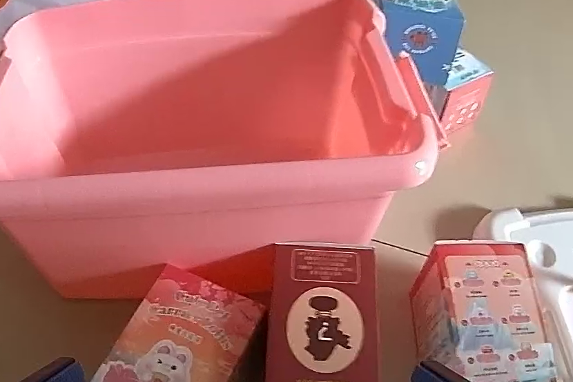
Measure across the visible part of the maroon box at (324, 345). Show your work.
Physical size ~ 6.2 cm
Edges: (267, 342), (378, 348)
Size in the image = sqrt((378 - 267)**2 + (348 - 342)**2) = 111 px
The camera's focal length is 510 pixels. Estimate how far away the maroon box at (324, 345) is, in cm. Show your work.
Depth = focal length * physical size / size in the image = 510 * 6.2 / 111 = 28.5 cm
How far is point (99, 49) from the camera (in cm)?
37.0
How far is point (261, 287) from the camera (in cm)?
37.1
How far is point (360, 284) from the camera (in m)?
0.297
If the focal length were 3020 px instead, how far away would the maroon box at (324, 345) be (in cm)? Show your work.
Depth = focal length * physical size / size in the image = 3020 * 6.2 / 111 = 168.7 cm
